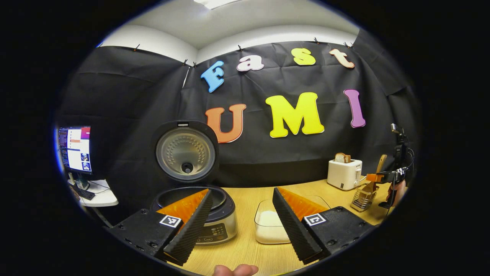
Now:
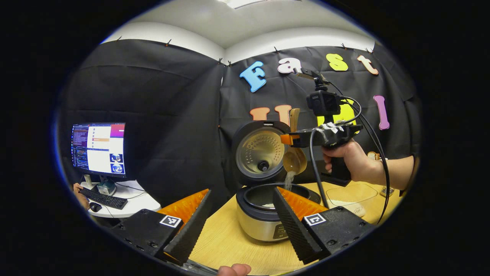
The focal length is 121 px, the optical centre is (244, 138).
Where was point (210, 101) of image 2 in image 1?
[169, 103]
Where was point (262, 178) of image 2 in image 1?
[190, 180]
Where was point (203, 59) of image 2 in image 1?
[167, 62]
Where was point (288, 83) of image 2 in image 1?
[246, 81]
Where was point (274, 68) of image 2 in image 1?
[234, 66]
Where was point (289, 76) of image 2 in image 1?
[247, 73]
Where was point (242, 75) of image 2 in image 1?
[202, 75]
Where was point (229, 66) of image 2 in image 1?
[194, 67]
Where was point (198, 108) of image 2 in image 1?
[157, 110]
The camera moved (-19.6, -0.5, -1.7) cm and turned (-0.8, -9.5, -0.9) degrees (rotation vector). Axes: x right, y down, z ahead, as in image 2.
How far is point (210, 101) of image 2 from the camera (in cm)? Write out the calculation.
Same point in image 1: (169, 103)
Lens distortion: too large to triangulate
Depth ≈ 97.7 cm
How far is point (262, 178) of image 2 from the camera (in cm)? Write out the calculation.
Same point in image 1: (190, 180)
Lens distortion: too large to triangulate
Depth ≈ 41.4 cm
